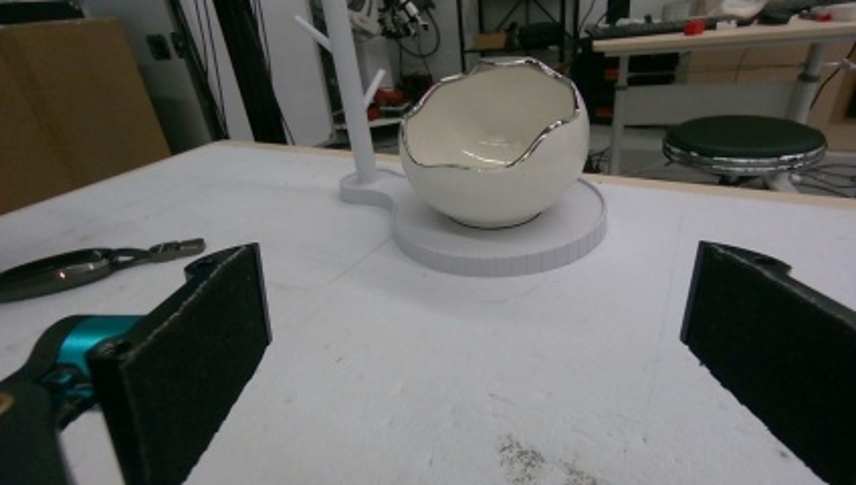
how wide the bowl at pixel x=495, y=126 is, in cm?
Something like 12.4 cm.
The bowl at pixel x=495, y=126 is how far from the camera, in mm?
It's about 348 mm away.
